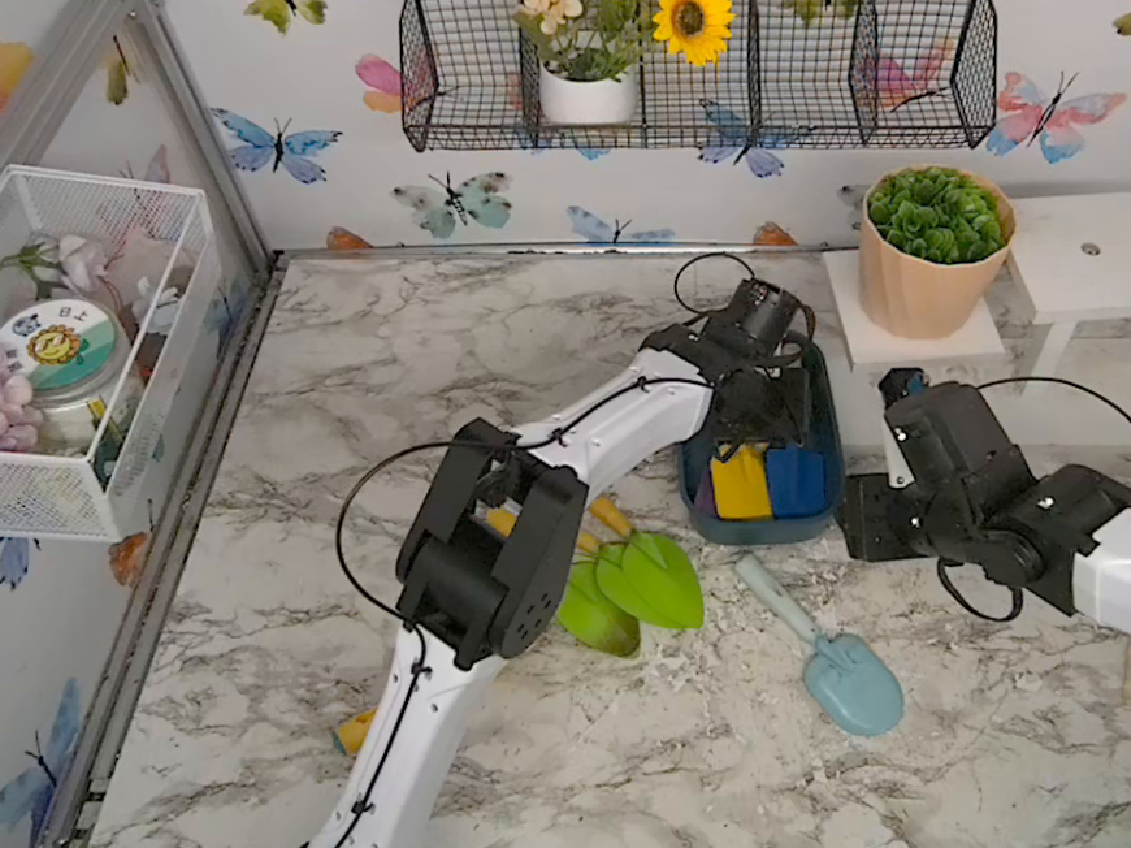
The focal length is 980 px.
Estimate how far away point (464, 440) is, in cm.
61.3
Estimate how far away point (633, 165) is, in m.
1.189
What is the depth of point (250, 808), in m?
0.826
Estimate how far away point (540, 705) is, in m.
0.879
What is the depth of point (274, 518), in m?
1.001
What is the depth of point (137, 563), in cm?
101.5
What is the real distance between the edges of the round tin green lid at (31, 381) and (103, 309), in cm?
6.4
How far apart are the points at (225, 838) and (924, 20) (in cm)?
97.8
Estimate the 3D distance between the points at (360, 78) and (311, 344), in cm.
31.3
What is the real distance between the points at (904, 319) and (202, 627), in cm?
72.3
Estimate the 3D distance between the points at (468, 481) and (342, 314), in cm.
64.5
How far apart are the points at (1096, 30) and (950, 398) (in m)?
0.596
